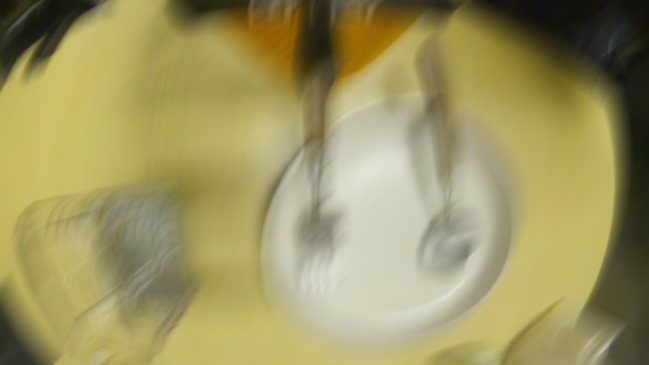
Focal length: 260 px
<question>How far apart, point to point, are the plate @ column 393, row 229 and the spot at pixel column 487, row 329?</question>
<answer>Around 24.3 cm.</answer>
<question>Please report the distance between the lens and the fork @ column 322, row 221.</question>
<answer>Around 17.2 cm.</answer>
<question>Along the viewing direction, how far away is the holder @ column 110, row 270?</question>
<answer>Around 8.1 cm.</answer>
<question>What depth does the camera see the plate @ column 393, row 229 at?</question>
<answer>Around 20.1 cm.</answer>
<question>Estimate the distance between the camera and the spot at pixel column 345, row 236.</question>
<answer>Around 19.6 cm.</answer>
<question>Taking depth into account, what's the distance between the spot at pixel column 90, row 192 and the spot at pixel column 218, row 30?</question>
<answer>Around 19.5 cm.</answer>
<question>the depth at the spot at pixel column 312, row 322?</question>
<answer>Around 17.7 cm.</answer>
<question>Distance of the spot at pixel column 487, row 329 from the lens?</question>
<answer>Around 24.4 cm.</answer>
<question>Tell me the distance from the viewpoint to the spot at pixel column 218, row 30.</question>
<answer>Around 16.7 cm.</answer>
